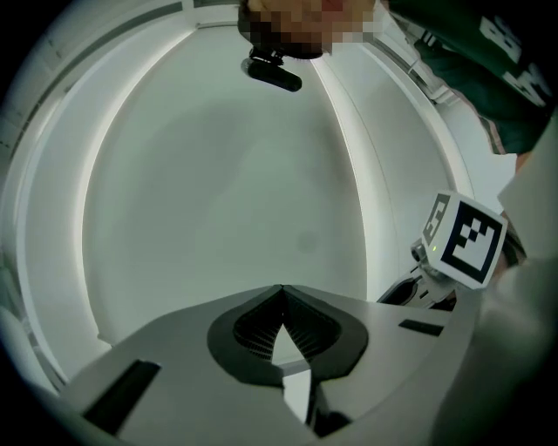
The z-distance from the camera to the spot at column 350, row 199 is 29.6 centimeters.
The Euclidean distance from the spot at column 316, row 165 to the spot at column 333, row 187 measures 6.7 centimeters.
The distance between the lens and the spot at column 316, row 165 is 29.0 centimeters.
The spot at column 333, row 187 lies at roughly 29.2 centimeters from the camera.
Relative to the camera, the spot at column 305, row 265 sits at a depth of 27.0 centimeters.
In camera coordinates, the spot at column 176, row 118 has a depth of 23.8 centimeters.
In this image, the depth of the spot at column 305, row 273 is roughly 26.9 centimeters.
